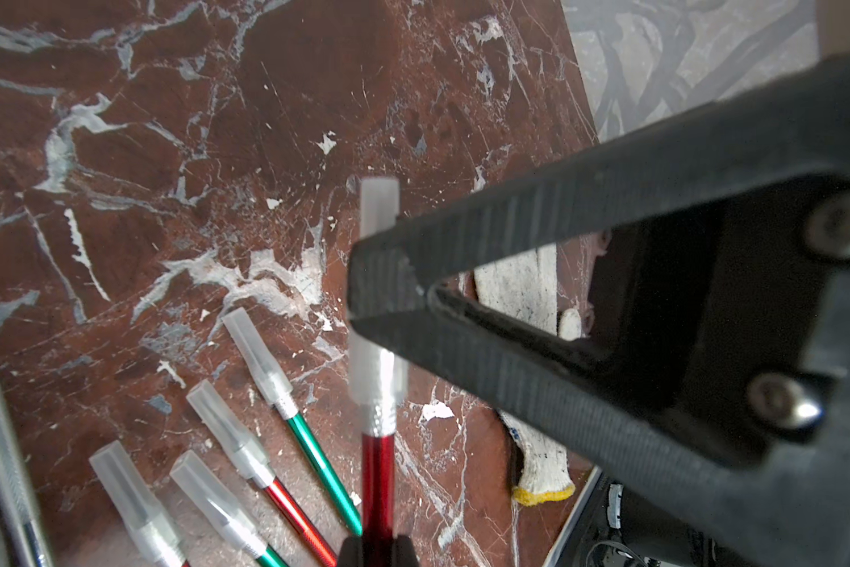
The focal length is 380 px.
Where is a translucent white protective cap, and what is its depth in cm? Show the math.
Location: (221, 507)
Endpoints: (179, 458), (260, 555)
Size in the image = √((260 − 179)² + (555 − 458)²) = 126 px
Real size ≈ 4.9 cm
Depth = focal length × real size ÷ size in the image = 380 × 4.9 ÷ 126 = 14.8 cm
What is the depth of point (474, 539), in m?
0.246
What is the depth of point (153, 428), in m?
0.142
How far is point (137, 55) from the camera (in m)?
0.154
